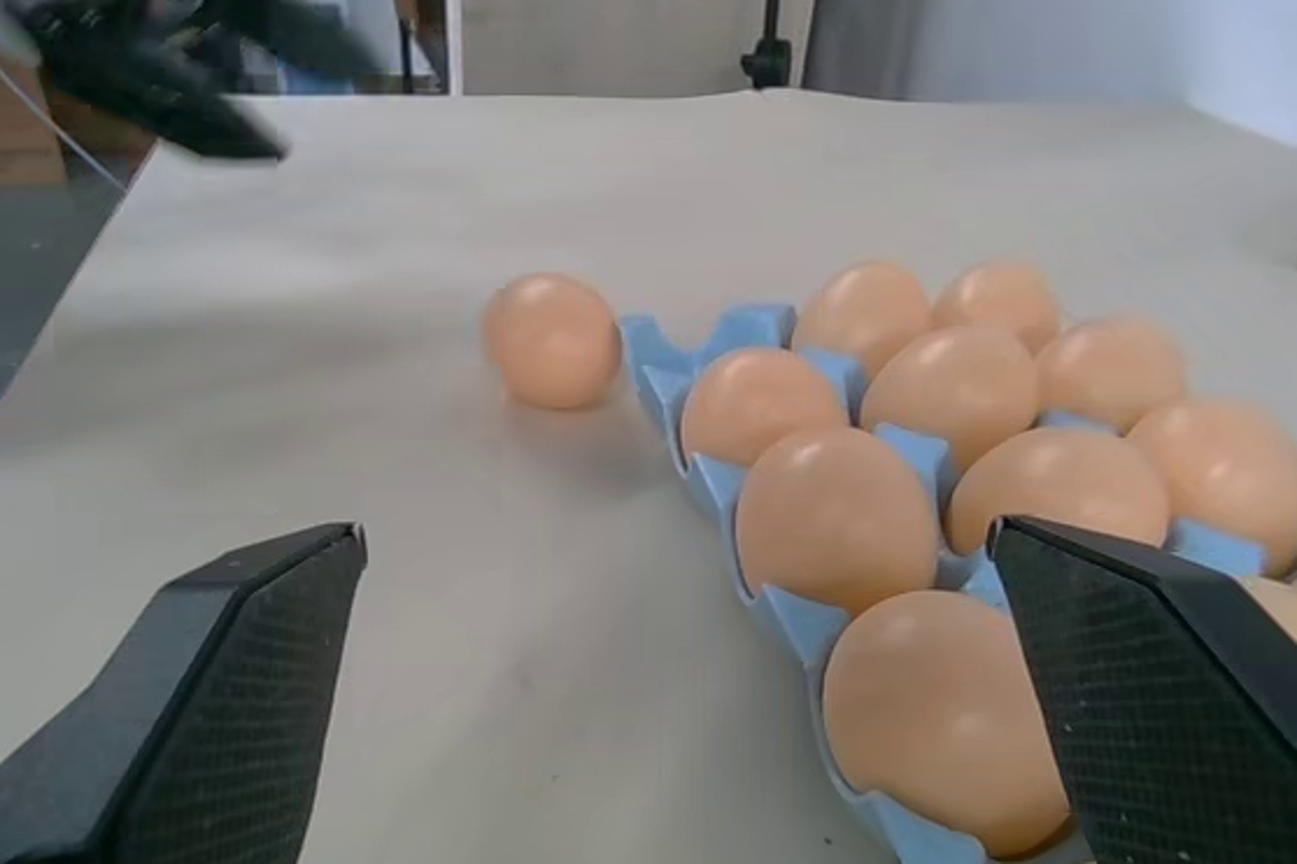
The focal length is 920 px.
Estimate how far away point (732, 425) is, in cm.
23.2
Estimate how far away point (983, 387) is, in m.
0.236
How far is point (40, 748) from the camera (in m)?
0.061
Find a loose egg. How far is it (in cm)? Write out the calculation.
Location: (553, 338)
Edge pixels: (485, 341), (620, 341)
Size in pixels = 620 - 485 = 135 px
Physical size: about 4.3 cm
Depth = focal length * physical size / size in pixels = 920 * 4.3 / 135 = 29.3 cm
